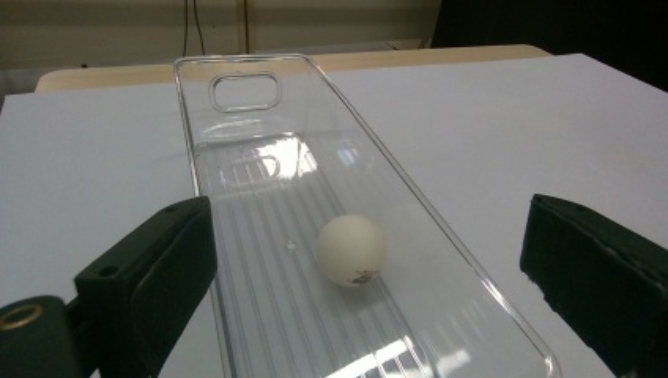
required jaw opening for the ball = 3.9 cm
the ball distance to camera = 18.1 cm
